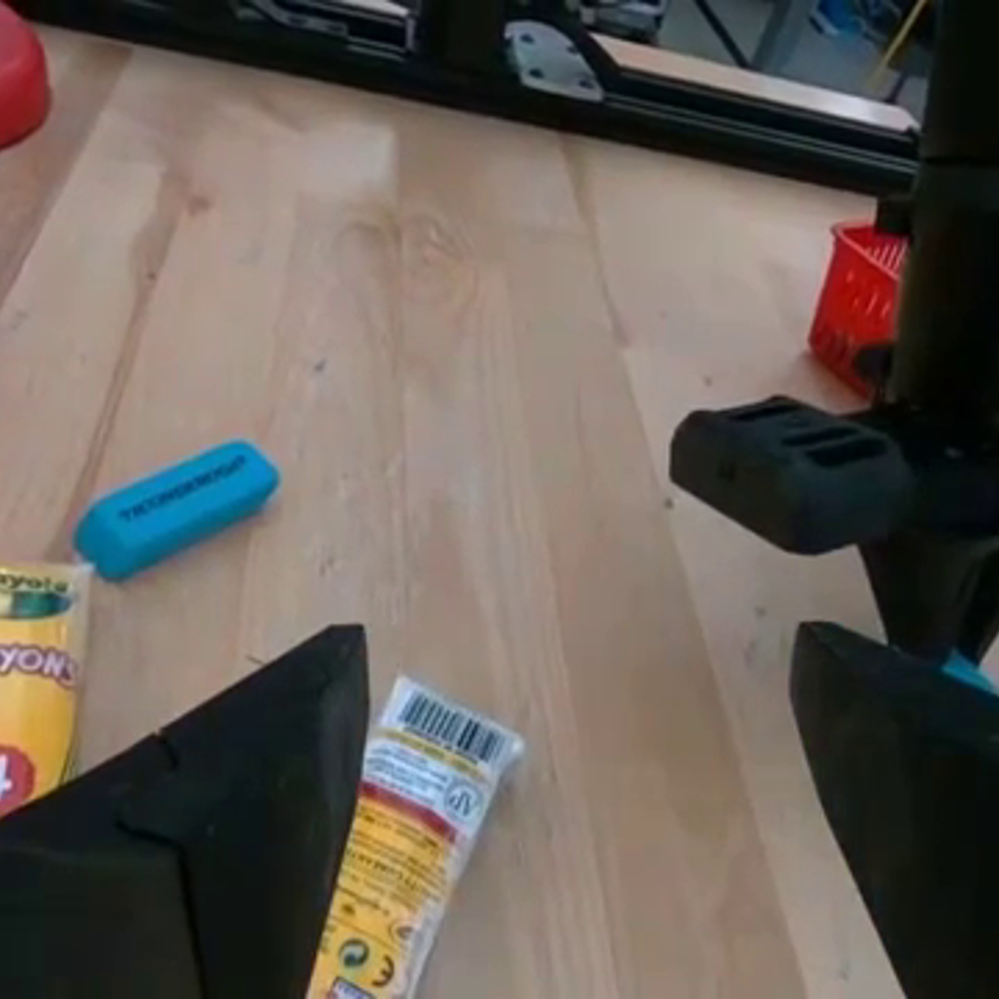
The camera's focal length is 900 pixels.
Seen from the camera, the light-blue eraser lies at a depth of 259 mm.
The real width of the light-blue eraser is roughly 23 mm.
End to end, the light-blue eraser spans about 58 mm.
